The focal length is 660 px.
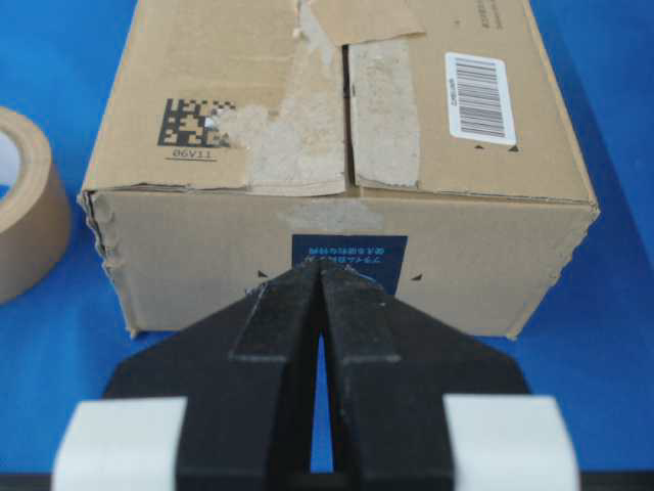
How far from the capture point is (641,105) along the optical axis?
48.2 centimetres

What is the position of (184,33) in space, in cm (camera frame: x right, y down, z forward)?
(-6.7, -10.6, 31.9)

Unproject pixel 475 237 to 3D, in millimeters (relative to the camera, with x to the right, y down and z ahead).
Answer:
(66, -7, 287)

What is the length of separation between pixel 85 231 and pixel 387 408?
0.330 metres

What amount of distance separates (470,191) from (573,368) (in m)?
0.139

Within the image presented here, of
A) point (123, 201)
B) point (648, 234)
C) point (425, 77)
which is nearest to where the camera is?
point (123, 201)

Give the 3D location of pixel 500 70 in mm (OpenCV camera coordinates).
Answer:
(85, -89, 320)

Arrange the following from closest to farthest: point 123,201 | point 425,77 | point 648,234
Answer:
1. point 123,201
2. point 425,77
3. point 648,234

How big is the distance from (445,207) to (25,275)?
22.0cm

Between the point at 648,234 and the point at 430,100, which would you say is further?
the point at 648,234

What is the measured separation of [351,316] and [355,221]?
0.161 metres

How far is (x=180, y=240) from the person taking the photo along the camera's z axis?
0.932 feet

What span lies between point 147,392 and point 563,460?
52 mm

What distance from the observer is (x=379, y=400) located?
8.6 cm

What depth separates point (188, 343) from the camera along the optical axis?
105mm

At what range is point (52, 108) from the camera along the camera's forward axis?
431mm

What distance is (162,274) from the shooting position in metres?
0.303

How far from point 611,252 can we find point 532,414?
0.353m

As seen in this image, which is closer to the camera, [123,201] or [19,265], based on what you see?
[123,201]

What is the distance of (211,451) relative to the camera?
77 mm

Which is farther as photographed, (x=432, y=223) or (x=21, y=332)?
(x=21, y=332)

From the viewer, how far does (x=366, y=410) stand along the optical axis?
0.082 m

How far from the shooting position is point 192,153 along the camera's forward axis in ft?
0.892
